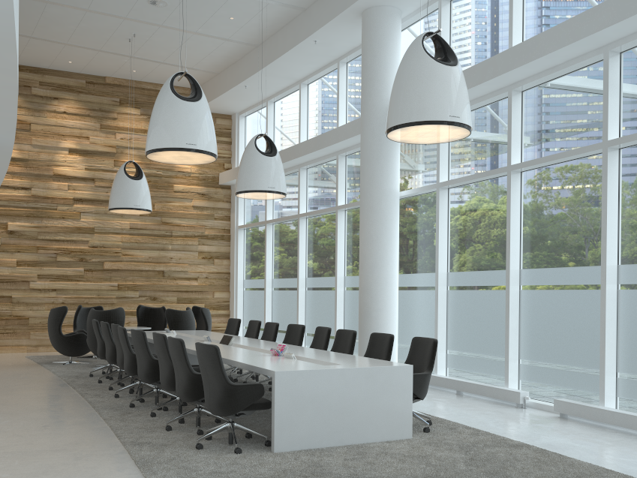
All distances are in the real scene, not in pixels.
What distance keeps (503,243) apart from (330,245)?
5.00 m

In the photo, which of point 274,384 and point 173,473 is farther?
point 274,384

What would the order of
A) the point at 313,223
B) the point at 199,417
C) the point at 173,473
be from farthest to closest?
1. the point at 313,223
2. the point at 199,417
3. the point at 173,473

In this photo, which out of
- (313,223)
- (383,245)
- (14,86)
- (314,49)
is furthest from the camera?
(313,223)

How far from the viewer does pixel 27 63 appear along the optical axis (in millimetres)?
15552

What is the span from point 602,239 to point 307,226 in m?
7.82

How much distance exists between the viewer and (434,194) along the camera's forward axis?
10958 mm

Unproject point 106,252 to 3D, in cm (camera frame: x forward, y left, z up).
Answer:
(1613, 517, -33)

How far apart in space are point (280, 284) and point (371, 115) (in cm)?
573

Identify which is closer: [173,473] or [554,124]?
[173,473]

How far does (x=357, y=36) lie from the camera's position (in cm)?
1255

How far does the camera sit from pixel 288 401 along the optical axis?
5.87 m

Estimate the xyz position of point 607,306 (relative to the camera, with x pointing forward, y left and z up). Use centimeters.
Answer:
(761, -326, -77)

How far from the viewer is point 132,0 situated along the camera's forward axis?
12309 millimetres

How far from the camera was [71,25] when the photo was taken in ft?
44.1

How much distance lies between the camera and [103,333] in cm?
1014

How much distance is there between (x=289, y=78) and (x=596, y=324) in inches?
362

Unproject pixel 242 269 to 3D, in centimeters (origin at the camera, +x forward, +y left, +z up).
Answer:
(1735, 198, -81)

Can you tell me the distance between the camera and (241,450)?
18.7 ft

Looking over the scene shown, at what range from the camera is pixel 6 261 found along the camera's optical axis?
49.6ft

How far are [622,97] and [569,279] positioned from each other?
2185 millimetres

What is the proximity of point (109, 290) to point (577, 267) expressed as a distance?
11470 mm

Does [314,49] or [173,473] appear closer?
[173,473]
